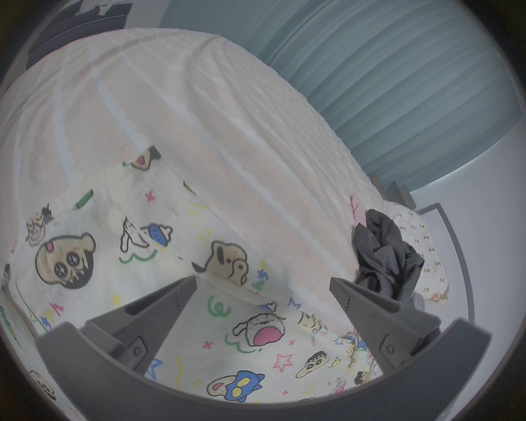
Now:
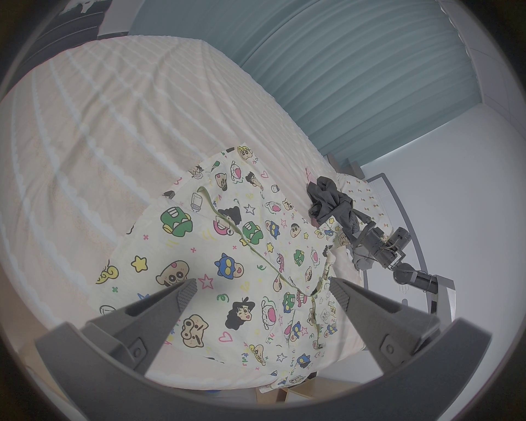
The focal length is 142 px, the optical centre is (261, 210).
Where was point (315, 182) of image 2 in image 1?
[364, 221]
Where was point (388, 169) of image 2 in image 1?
[443, 199]
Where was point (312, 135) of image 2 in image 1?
[354, 150]
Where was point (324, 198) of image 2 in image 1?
[382, 260]
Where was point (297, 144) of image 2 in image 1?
[338, 158]
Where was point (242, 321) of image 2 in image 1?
out of view
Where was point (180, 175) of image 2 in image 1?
out of view
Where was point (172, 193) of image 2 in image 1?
out of view
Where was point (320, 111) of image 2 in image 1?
[364, 120]
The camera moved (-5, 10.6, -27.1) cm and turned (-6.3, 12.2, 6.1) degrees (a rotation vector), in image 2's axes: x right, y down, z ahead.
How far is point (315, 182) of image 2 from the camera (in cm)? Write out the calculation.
Match in image 1: (364, 221)
Lens distortion: too large to triangulate
Estimated depth ≈ 73.2 cm
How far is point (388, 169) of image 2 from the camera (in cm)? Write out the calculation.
Match in image 1: (443, 199)
Lens distortion: too large to triangulate
Estimated depth ≈ 116.2 cm
